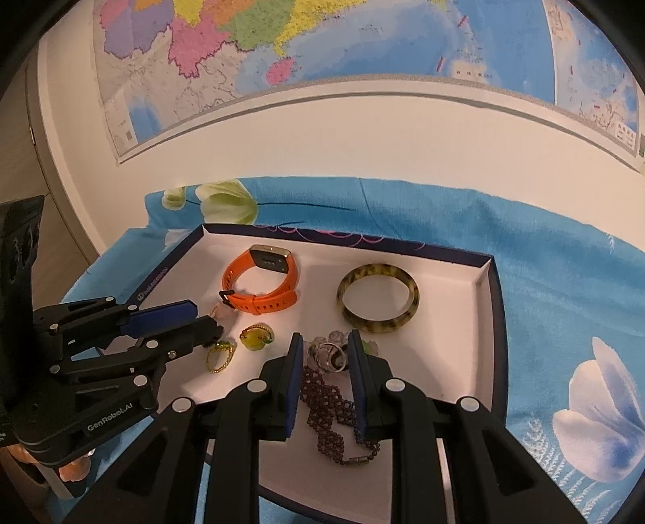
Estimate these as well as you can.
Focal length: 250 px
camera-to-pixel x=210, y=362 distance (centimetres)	16.3
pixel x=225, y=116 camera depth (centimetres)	25.0
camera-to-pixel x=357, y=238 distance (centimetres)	19.8
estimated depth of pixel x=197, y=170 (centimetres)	33.1
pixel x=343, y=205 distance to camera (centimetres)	25.4
